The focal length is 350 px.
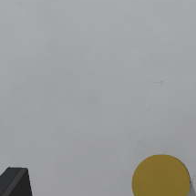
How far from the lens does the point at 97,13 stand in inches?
10.76

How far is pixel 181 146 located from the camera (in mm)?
240

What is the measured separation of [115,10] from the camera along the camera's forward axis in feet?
0.886

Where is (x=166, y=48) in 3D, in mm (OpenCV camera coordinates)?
(49, -36, 255)

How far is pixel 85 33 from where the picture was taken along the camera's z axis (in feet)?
0.896

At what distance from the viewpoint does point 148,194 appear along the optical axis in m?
0.221

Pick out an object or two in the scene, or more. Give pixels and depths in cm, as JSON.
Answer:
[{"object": "cylinder", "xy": [160, 183], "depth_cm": 22.0}]

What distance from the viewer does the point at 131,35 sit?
26.3 centimetres

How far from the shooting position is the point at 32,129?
0.889 feet

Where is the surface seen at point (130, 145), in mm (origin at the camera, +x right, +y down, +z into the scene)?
(23, 33, 250)

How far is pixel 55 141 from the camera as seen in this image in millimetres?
265
